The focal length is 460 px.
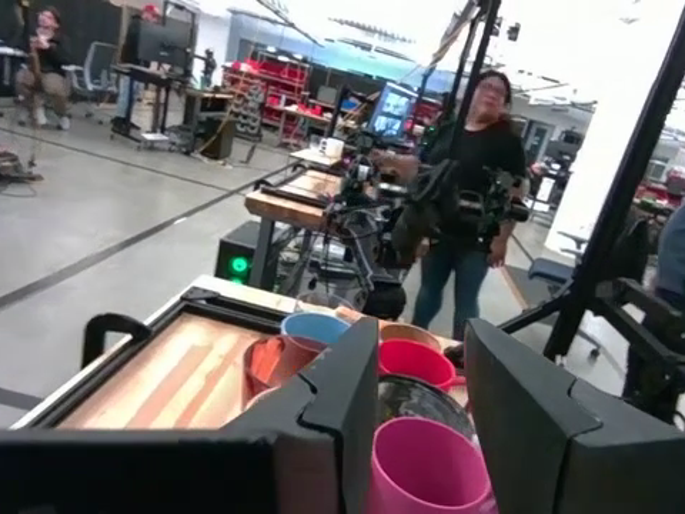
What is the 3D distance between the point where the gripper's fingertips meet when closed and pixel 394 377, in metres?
0.31

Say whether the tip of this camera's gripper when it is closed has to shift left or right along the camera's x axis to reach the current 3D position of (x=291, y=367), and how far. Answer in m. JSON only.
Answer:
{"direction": "left", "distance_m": 0.065}

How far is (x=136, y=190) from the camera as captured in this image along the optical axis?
4404 millimetres

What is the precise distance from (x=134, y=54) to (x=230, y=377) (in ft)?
19.20

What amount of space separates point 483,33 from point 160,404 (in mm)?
1767

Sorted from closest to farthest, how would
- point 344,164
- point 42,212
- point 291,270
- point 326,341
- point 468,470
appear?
1. point 468,470
2. point 326,341
3. point 344,164
4. point 291,270
5. point 42,212

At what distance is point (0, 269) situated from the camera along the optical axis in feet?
8.62

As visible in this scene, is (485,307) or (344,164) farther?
(485,307)

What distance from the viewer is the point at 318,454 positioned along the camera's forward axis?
48 millimetres

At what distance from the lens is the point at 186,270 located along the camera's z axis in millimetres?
3123

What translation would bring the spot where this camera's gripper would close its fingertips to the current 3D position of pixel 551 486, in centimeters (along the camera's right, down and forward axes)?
(0.8, 1.2, -4.7)

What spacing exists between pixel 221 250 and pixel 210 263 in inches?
36.80

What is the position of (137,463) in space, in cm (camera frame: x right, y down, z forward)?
(-1.5, 1.6, 3.6)

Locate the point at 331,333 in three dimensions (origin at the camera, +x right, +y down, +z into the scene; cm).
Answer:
(-1.0, 7.8, 47.8)

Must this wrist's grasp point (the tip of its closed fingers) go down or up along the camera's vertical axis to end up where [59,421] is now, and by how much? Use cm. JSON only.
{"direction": "down", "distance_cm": 18.4}

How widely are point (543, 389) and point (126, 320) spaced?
2.679ft

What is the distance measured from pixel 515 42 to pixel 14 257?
4.59 m

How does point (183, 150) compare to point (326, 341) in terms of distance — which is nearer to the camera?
point (326, 341)

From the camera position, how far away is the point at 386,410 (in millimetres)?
365

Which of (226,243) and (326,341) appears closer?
(326,341)

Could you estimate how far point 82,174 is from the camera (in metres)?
4.47

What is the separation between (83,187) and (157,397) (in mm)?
4042

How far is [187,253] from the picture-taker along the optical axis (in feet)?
11.07

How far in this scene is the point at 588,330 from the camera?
3.48 meters

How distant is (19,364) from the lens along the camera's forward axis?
1.98 meters

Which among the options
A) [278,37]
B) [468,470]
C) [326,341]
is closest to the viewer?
[468,470]

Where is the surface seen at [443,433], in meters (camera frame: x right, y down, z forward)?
(0.067, 0.117, 0.302)
